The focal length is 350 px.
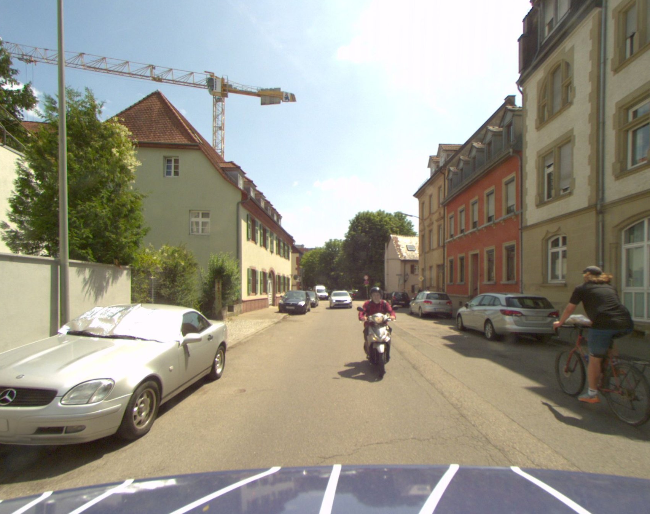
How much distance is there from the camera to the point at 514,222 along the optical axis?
1666 centimetres

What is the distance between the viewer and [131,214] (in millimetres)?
8857

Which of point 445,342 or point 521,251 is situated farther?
point 521,251

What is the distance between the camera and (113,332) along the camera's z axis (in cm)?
456

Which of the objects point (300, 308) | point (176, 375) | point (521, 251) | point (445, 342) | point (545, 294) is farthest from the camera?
point (300, 308)

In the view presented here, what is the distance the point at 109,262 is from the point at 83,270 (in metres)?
0.75

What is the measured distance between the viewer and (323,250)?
77340mm

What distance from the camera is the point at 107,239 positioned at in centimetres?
812

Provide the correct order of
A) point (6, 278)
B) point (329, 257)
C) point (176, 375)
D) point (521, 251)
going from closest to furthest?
point (176, 375) → point (6, 278) → point (521, 251) → point (329, 257)

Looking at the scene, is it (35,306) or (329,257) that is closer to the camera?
(35,306)

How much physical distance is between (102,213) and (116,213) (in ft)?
0.99

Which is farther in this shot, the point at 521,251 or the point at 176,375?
the point at 521,251

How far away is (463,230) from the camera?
24.2m

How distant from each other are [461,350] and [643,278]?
19.9 feet

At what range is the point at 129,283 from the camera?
916 cm

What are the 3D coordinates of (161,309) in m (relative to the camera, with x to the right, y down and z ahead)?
(-5.34, 1.76, 11.43)

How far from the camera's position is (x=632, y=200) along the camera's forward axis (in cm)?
994

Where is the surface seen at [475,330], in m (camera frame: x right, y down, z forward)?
(4.96, 2.44, 11.05)

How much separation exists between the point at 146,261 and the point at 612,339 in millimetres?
10624

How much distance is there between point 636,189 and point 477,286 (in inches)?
502

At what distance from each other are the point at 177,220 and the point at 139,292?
11.8 metres

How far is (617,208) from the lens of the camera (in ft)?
34.3

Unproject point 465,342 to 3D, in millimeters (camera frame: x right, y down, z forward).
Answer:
(4495, 2737, 10693)
